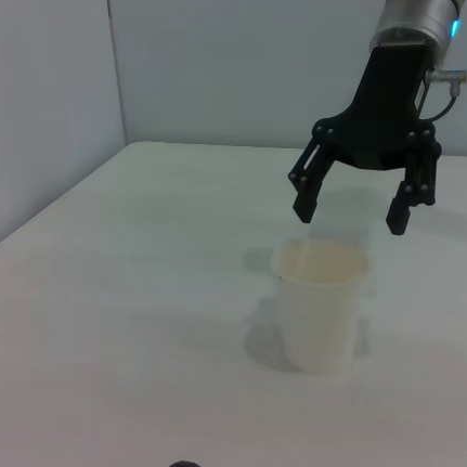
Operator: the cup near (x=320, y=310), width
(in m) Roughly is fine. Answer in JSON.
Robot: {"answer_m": 0.06}
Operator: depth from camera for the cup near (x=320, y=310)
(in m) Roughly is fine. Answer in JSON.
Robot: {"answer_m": 0.45}
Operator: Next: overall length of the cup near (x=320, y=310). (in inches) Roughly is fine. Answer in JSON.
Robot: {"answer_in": 4}
